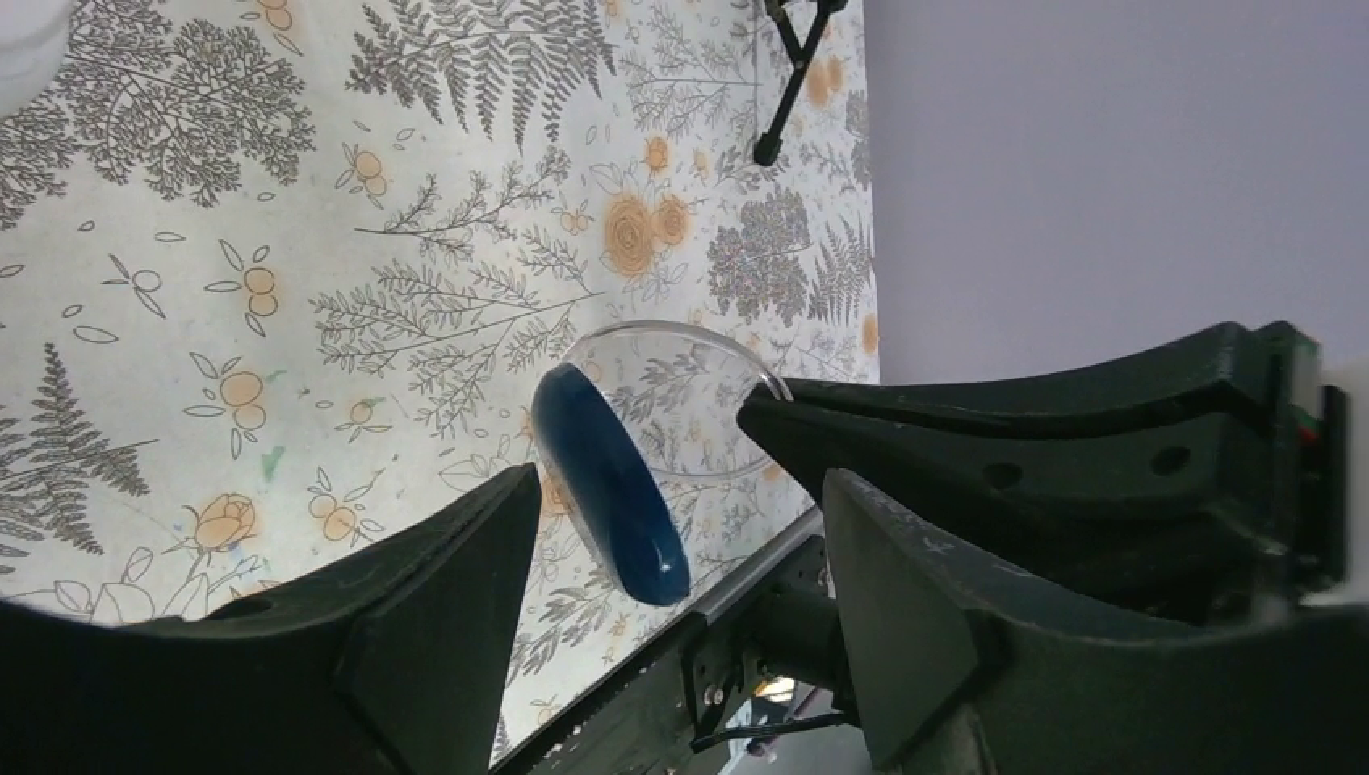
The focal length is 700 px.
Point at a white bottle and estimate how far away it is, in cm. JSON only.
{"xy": [44, 44], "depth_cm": 18.7}
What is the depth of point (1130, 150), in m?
0.579
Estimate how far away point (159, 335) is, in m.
0.210
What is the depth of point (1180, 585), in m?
0.133
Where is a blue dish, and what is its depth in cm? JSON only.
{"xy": [586, 444], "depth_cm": 17.5}
